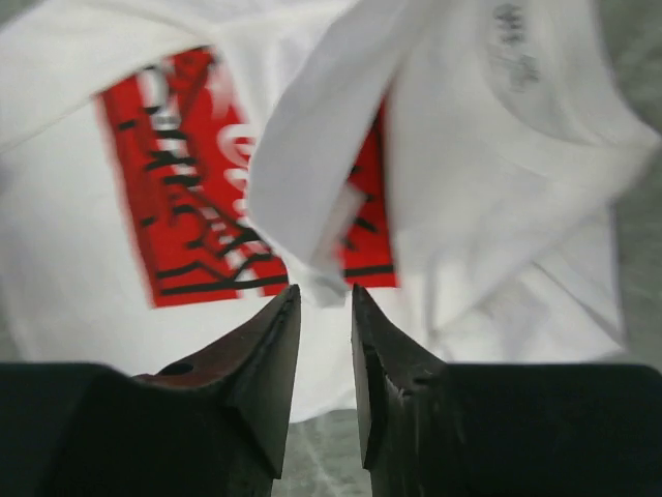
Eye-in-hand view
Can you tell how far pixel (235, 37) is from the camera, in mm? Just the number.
302

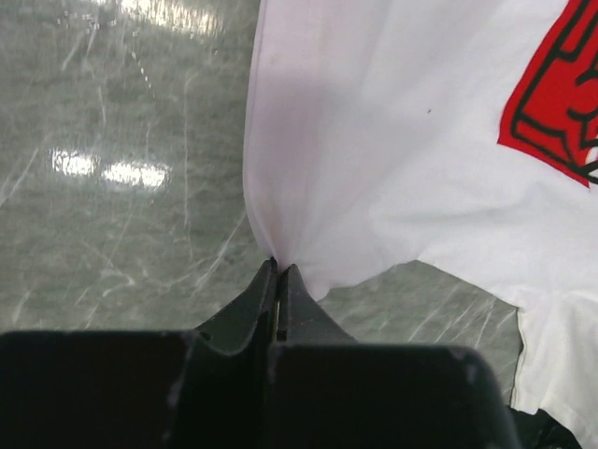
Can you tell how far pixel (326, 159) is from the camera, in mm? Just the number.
251

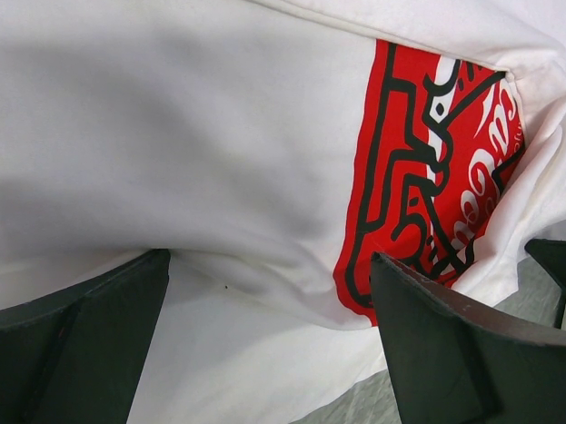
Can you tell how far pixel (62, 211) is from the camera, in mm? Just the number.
126

